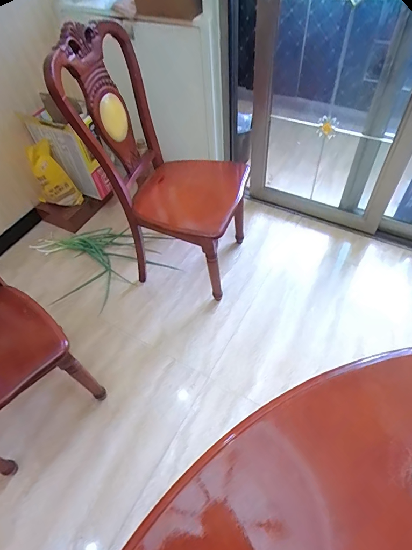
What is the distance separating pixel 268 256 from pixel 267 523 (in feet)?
4.598

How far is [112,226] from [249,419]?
1.463 meters

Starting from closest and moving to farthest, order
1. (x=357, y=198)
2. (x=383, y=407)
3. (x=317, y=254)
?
(x=383, y=407)
(x=357, y=198)
(x=317, y=254)

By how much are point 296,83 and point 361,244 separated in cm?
142.4

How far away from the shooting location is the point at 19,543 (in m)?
1.037

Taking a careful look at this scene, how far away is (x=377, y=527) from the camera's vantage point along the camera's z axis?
0.419 m

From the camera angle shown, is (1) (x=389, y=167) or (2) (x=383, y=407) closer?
(2) (x=383, y=407)

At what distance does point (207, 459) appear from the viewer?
0.467m

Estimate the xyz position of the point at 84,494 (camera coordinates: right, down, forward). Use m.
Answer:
(-0.406, 0.730, 1.123)

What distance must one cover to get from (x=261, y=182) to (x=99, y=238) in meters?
0.905

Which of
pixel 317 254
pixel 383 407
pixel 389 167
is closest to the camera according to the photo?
pixel 383 407

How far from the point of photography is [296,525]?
42.8 cm

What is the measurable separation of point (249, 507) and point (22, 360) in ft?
3.135

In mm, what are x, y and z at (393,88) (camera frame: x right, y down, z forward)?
(703, -697, 1262)

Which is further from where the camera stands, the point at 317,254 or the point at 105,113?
the point at 317,254

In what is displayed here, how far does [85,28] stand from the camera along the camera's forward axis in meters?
1.067

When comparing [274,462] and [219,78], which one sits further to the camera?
[219,78]

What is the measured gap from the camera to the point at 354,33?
205.0 cm

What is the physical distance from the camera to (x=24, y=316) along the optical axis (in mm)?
1080

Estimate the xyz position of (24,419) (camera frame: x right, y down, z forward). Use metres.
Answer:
(-0.699, 0.556, 1.299)

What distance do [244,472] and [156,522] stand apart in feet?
0.417

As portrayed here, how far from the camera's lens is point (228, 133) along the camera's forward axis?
69.56 inches

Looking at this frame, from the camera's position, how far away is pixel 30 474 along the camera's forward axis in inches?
46.11
